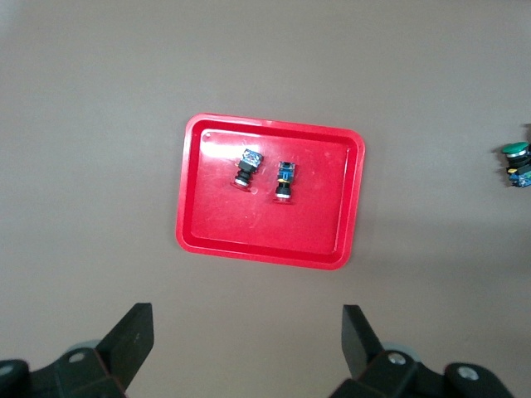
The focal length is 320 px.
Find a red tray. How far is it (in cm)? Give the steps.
Location: (224, 220)
Endpoints: (181, 181), (357, 201)
Span in the image = sqrt((357 - 181)**2 + (201 - 181)**2) = 177 px
True span ~ 33.1 cm
Depth = focal length * true span / span in the image = 320 * 33.1 / 177 = 59.8 cm
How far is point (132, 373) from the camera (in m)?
0.130
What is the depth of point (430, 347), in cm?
64.3
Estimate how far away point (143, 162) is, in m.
0.631
